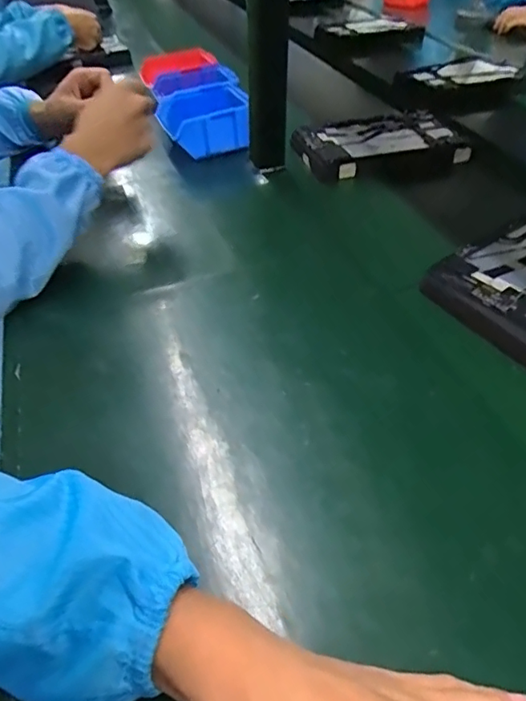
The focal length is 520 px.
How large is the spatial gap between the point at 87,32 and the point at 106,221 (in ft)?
2.600

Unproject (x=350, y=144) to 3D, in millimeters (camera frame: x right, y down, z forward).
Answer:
(138, -323, 814)

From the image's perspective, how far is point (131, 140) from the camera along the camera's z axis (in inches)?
25.20

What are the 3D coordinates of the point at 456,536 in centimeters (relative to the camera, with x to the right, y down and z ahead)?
(13.3, 12.8, 35.6)

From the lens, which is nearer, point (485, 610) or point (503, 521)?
point (485, 610)

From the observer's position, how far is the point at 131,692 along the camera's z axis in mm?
253

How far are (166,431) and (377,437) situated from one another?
0.171 metres

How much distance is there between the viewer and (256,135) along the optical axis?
0.754 metres

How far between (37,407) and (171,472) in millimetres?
145

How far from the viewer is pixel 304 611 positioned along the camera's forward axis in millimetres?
322

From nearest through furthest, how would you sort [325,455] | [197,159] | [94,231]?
[325,455], [94,231], [197,159]

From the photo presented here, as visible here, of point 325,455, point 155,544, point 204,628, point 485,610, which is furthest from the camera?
point 325,455

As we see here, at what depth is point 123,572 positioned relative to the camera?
0.259 metres

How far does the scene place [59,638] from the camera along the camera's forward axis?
0.258 m

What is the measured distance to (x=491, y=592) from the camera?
32.8 centimetres

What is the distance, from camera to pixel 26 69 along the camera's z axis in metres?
1.051

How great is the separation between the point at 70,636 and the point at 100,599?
0.024 meters

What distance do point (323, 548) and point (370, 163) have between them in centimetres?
59.4

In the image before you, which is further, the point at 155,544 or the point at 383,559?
the point at 383,559

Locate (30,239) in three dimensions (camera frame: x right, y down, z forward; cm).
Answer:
(-24.6, -11.7, 54.8)

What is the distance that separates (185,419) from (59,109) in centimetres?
58.6

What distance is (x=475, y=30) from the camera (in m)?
1.414

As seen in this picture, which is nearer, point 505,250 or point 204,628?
point 204,628
